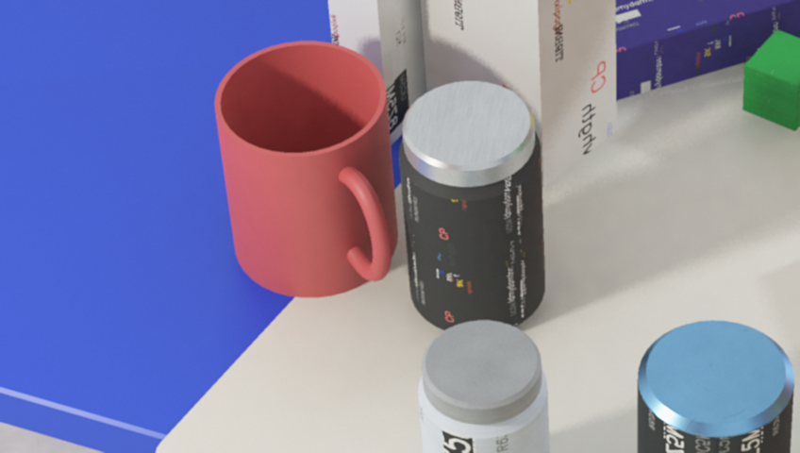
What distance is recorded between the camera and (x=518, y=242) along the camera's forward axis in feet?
4.852

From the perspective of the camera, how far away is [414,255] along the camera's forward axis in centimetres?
150.0

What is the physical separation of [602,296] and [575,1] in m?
0.160

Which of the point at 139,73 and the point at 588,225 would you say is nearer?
the point at 588,225

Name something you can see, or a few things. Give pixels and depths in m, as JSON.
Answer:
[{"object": "mug", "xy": [314, 195], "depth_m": 1.499}]

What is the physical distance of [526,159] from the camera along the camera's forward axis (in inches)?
57.23

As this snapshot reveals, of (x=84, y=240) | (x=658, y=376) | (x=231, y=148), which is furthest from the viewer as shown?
(x=84, y=240)

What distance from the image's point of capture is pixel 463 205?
4.754 ft

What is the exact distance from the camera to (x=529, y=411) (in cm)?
136.6

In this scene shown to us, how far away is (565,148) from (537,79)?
0.066m

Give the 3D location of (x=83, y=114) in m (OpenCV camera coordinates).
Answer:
(-0.185, -0.065, 1.670)

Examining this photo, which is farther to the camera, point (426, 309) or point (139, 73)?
point (139, 73)

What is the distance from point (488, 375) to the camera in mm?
1361

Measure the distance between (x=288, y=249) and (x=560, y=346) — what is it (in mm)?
155

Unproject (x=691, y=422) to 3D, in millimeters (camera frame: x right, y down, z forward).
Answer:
(136, 91, 1329)

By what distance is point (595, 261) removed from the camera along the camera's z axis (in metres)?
1.560

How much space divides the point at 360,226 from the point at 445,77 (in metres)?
0.129

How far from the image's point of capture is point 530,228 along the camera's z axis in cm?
148.2
